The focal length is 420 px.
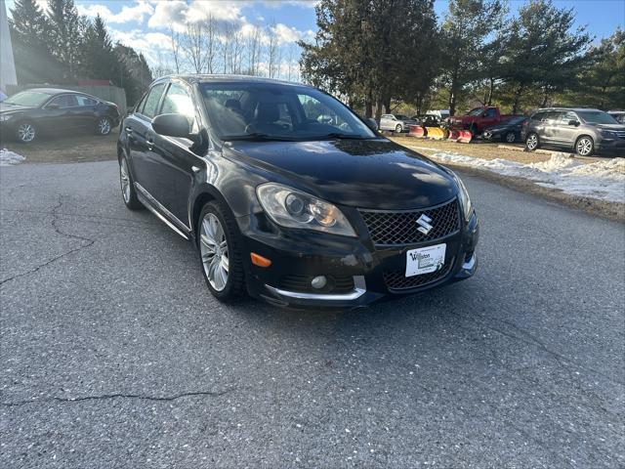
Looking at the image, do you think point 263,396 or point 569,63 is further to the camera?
point 569,63

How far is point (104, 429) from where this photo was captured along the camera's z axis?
1.91 meters

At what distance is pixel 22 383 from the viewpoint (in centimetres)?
217

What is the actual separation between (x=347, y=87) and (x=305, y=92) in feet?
87.4

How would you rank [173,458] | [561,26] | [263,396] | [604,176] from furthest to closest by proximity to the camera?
[561,26]
[604,176]
[263,396]
[173,458]

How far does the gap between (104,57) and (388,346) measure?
54.3 m

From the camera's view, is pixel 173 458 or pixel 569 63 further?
pixel 569 63

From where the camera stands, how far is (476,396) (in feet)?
7.37

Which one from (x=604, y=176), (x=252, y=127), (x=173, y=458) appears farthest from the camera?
(x=604, y=176)

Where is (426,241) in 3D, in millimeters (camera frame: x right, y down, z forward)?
(711, 46, 2609)

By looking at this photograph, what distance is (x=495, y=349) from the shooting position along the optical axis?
268 centimetres

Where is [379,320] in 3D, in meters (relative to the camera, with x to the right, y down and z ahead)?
(0.47, 0.61, 2.94)

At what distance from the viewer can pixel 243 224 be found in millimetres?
2654

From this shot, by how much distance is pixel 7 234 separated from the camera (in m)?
4.38

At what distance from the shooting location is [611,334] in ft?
9.65

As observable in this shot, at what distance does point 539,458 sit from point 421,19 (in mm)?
30076

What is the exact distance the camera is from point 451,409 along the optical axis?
7.02 feet

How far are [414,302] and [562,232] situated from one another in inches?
134

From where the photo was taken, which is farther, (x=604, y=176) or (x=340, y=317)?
(x=604, y=176)

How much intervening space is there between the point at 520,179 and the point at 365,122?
21.7 feet

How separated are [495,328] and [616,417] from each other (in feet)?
2.84

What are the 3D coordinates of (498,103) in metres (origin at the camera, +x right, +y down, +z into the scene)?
(19.81, -13.99, 44.47)

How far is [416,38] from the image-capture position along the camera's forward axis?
27156 mm
